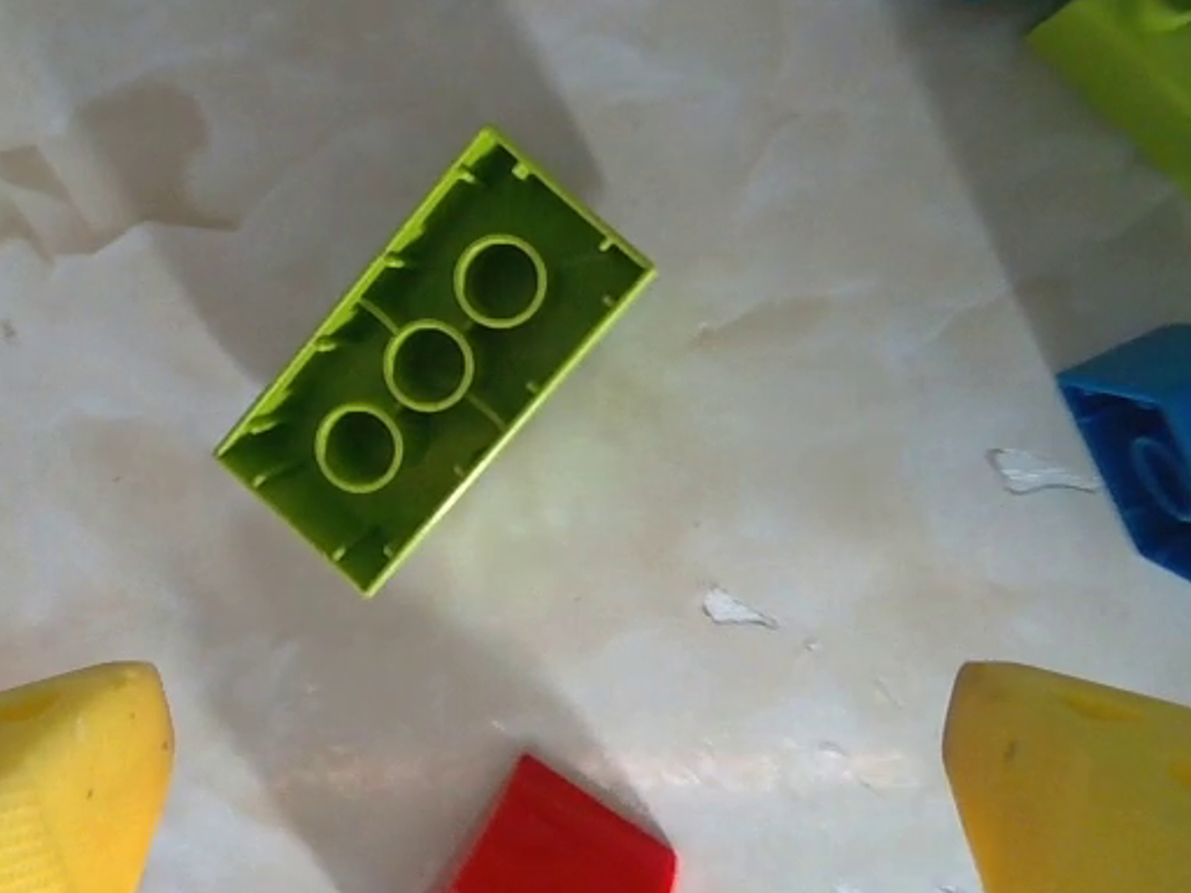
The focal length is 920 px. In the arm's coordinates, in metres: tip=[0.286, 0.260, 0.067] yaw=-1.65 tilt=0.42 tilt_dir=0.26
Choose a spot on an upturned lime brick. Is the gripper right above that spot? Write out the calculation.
Upturned lime brick: at (433, 363)
Where the gripper would land: (609, 558)
Gap right in the image ≈ -0.025 m
Gap up in the image ≈ 0.033 m
Image right, in the arm's axes = (cos(yaw), sin(yaw)) = (cos(-1.65), sin(-1.65)) = (-0.079, -0.997)
Image up, in the arm's axes = (-sin(yaw), cos(yaw)) = (0.997, -0.079)
Move = gap right × image right + gap up × image up = -0.025 × (-0.079, -0.997) + 0.033 × (0.997, -0.079) = (0.035, 0.022) m
Target = tip + move = (0.286, 0.260) + (0.035, 0.022) = (0.321, 0.282) m
Distance to move = √(0.035² + 0.022²) = 0.041 m
Lined up (within 0.02 m)? 0.041 ≥ 0.02, so no
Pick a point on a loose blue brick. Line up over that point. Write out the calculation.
Loose blue brick: at (1182, 473)
Where the gripper would land: (609, 558)
Gap right in the image ≈ 0.078 m
Gap up in the image ≈ 0.019 m
Image right, in the arm's axes = (cos(yaw), sin(yaw)) = (cos(-1.65), sin(-1.65)) = (-0.079, -0.997)
Image up, in the arm's axes = (-sin(yaw), cos(yaw)) = (0.997, -0.079)
Move = gap right × image right + gap up × image up = 0.078 × (-0.079, -0.997) + 0.019 × (0.997, -0.079) = (0.013, -0.079) m
Target = tip + move = (0.286, 0.260) + (0.013, -0.079) = (0.299, 0.181) m
Distance to move = √(0.013² + (-0.079)²) = 0.080 m
Lined up before the move (within 0.02 m)? 0.080 ≥ 0.02, so no
